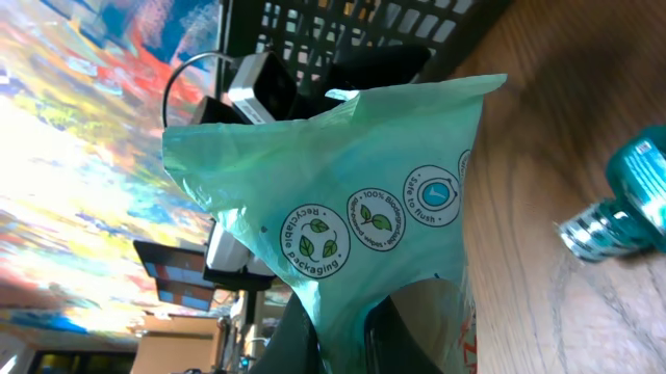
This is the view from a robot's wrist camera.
The surface at (85, 221) and the surface at (616, 72) are 204.5 centimetres apart.
The Euclidean distance from the surface at (528, 156) to the surface at (90, 116) measures 126.6 centimetres.
In this image, the depth of the surface at (160, 205) is roughly 156.1 centimetres.
Measured from the camera, the surface at (312, 262) is 7.5 centimetres away.
The distance between the camera and the surface at (616, 72) comes out to 23.8 centimetres.
The surface at (85, 221) appears at a camera distance of 167.8 centimetres.
Comparing how far the surface at (90, 116) and the surface at (528, 156) are from the camera, the nearer is the surface at (528, 156).
From the lens, the surface at (248, 313) is about 142.5 centimetres away.
